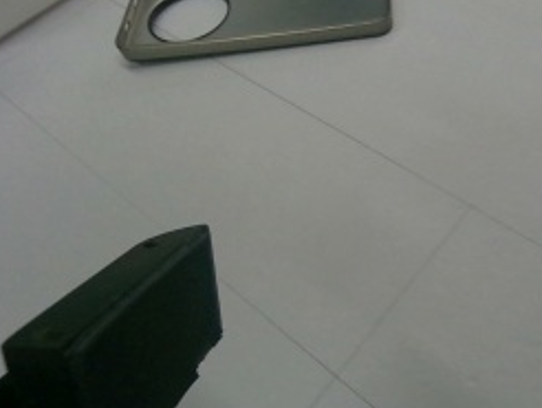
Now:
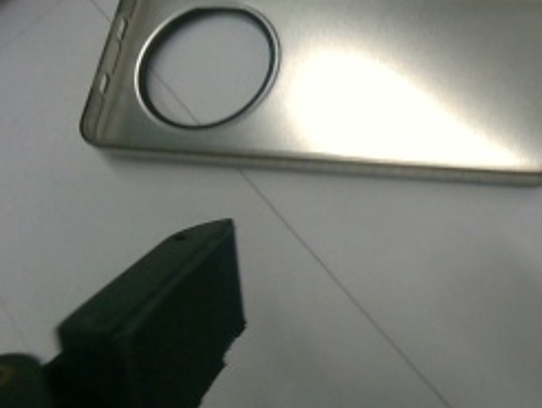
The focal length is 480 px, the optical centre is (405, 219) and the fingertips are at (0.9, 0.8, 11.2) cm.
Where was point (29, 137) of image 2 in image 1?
[77, 62]
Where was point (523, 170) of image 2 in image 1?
[369, 24]
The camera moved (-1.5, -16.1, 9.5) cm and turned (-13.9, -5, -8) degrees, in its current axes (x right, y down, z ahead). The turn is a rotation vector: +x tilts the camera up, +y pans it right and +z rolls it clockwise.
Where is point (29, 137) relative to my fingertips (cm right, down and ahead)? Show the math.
In image 1: (77, 62)
Lens distortion: small
Corrected for the turn = (77, 62) rotated by (13.9, 5, 8) degrees = (133, -114)
Parallax in y = -114 − 137 = -251 px
Pixels from centre = -114 − 219 = -333 px
Depth = (focal length × move down − pixels from centre × move ahead) / parallax = (480 × (-16.1) − (-333) × 9.5) / (-251) = (-7728 − (-3163.5)) / (-251) = -4564.5 / (-251) = 18.2 cm
Right of the camera = (x − centre x) × depth / focal length = (29 − 405) × 18.2 / 480 = -14.3 cm
Down from the camera = (y − centre y) × depth / focal length = (137 − 219) × 18.2 / 480 = -3.1 cm
Offset = (right, down, depth) − fingertips = (-14.3, -3.1, 18.2) − (0.9, 0.8, 11.2) = (-15.2, -3.9, 7.0) cm
If I closed now, would that point be between the fingertips? no
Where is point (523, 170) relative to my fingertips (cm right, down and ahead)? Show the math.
In image 1: (369, 24)
Lens distortion: small
Corrected for the turn = (369, 24) rotated by (13.9, 5, 8) degrees = (449, -130)
Parallax in y = -130 − 170 = -300 px
Pixels from centre = -130 − 219 = -349 px
Depth = (focal length × move down − pixels from centre × move ahead) / parallax = (480 × (-16.1) − (-349) × 9.5) / (-300) = (-7728 − (-3315.5)) / (-300) = -4412.5 / (-300) = 14.7 cm
Right of the camera = (x − centre x) × depth / focal length = (523 − 405) × 14.7 / 480 = 3.6 cm
Down from the camera = (y − centre y) × depth / focal length = (170 − 219) × 14.7 / 480 = -1.5 cm
Offset = (right, down, depth) − fingertips = (3.6, -1.5, 14.7) − (0.9, 0.8, 11.2) = (2.7, -2.3, 3.5) cm
If I closed now, would that point be between the fingertips? no
